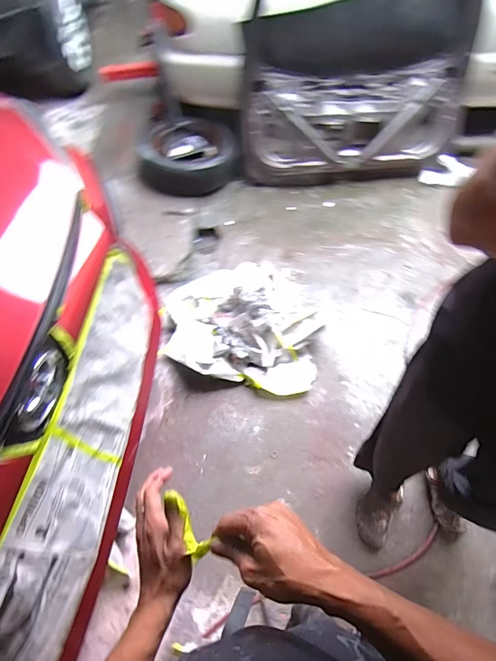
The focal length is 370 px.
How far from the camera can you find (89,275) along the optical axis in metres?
0.912

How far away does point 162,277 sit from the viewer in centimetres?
173.8

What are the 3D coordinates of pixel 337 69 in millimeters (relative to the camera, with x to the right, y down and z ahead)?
(473, -1372, 1942)

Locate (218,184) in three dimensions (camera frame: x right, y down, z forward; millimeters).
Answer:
(-173, -845, 2134)

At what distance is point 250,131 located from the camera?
1.983 meters

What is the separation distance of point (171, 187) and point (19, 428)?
68.71 inches

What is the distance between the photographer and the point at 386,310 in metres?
1.674

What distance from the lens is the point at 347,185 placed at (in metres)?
2.159

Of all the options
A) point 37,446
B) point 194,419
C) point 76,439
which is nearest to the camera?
point 37,446

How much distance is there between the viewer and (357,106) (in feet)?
6.348

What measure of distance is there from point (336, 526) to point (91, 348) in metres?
0.956

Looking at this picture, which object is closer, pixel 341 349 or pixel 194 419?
pixel 194 419

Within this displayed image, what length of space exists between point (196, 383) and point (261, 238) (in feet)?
2.989

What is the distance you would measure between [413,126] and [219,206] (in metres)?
1.159

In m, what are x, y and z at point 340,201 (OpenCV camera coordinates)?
(0.536, -0.749, 2.139)

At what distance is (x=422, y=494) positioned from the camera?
1200mm

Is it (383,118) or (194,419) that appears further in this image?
(383,118)

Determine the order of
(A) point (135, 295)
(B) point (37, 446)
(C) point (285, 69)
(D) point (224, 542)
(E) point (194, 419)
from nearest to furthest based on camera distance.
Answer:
(D) point (224, 542) < (B) point (37, 446) < (A) point (135, 295) < (E) point (194, 419) < (C) point (285, 69)

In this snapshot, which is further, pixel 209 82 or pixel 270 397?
pixel 209 82

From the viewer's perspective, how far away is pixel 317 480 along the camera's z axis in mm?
1276

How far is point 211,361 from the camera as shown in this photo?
1441 millimetres

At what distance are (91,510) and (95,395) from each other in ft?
0.824

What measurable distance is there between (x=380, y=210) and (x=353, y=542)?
1.671 meters
